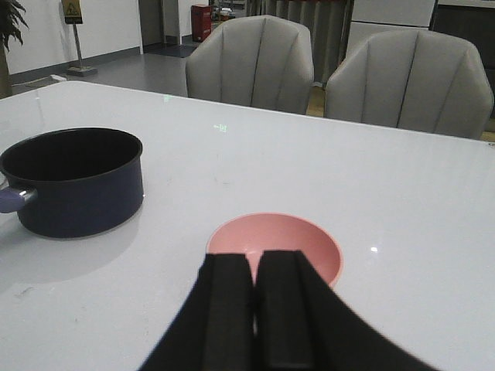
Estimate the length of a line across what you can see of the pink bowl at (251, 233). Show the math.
True size ≈ 13.3 cm
Edge pixels: (209, 240), (341, 253)
Size in the image = √((341 − 209)² + (253 − 240)²) = 133 px
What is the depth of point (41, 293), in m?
0.393
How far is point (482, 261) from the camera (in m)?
0.463
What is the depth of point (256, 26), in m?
1.422
